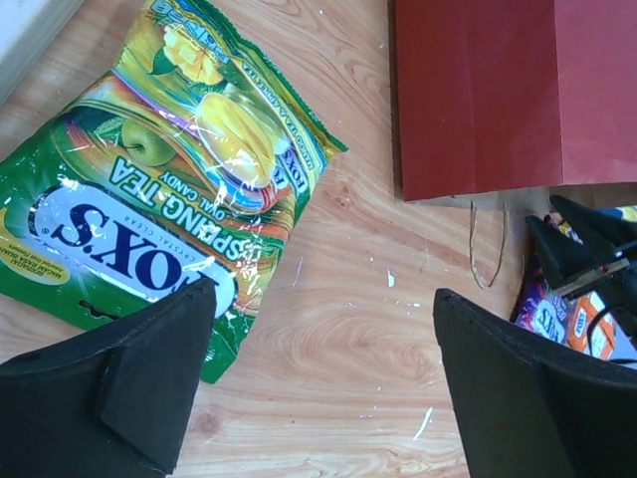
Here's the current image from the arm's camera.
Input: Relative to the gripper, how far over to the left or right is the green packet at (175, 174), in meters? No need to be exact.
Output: left by 0.07 m
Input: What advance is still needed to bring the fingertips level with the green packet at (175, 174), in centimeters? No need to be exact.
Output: about 6 cm
